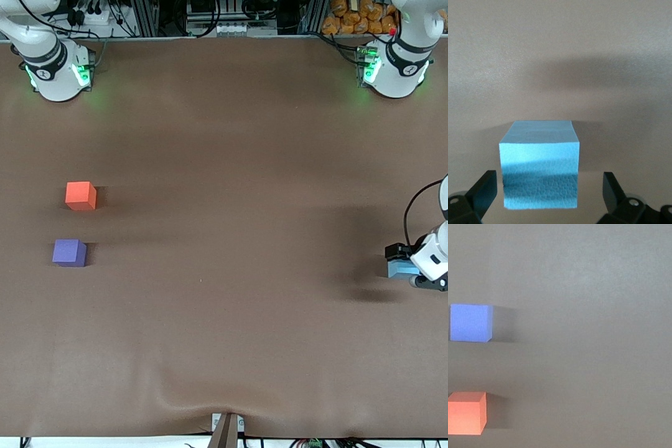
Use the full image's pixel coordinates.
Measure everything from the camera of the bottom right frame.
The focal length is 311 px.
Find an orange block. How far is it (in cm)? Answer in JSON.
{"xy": [465, 414], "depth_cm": 53.4}
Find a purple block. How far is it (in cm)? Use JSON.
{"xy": [471, 322], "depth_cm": 50.2}
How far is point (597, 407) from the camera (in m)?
0.59
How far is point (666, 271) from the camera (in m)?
0.54
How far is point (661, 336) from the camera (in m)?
0.56
